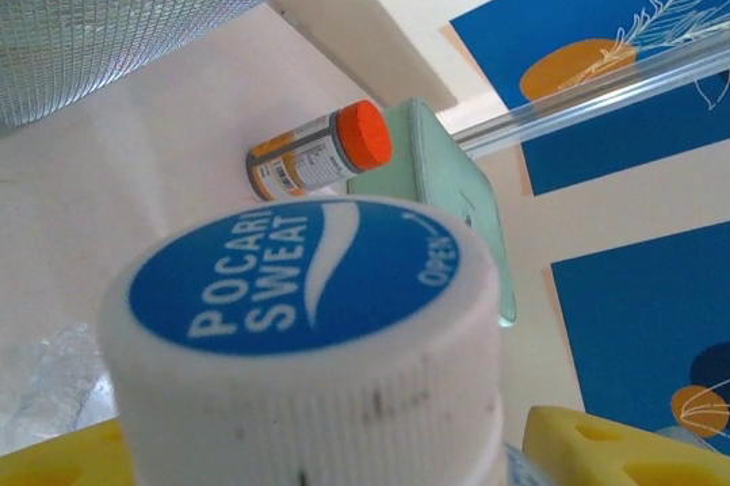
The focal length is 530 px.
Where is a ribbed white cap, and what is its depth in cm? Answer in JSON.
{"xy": [333, 433], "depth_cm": 5.0}
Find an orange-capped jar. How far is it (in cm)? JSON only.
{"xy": [341, 145], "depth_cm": 39.1}
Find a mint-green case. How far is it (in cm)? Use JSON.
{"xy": [430, 169], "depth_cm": 54.7}
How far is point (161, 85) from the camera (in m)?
0.377
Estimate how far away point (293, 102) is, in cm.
53.0
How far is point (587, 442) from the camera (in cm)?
7.5
